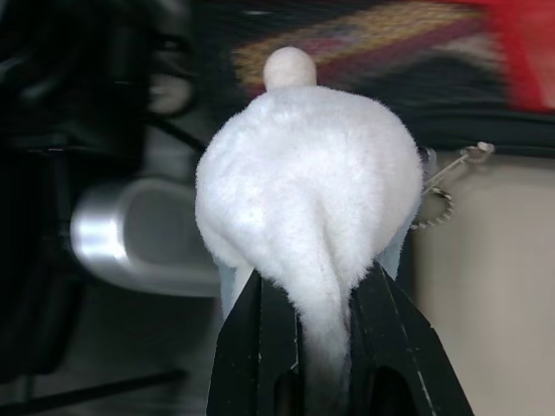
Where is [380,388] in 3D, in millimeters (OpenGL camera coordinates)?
(16, -28, -62)

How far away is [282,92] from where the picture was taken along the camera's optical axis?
8.8 centimetres

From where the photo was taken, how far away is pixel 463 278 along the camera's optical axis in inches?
6.18

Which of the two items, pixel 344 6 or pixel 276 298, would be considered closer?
pixel 276 298

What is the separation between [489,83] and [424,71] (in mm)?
24

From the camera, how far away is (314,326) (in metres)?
0.067

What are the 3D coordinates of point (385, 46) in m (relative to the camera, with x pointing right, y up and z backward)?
(0.042, 0.063, -0.158)

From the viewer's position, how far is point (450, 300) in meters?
0.155

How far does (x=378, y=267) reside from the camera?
0.250 feet

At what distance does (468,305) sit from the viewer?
0.507 feet

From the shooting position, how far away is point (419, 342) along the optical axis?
2.55 inches

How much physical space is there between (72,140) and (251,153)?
0.205 m

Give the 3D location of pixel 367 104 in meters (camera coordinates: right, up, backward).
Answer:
(0.019, 0.022, -0.086)

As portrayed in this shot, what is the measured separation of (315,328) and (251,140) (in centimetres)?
4.0

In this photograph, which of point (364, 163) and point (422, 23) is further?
point (422, 23)

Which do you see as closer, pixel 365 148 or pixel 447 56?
pixel 365 148

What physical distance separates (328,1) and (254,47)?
0.115 feet

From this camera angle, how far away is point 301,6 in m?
0.164

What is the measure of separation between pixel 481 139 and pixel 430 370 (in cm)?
11.9

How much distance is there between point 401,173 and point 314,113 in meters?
0.021

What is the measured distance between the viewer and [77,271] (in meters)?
0.283
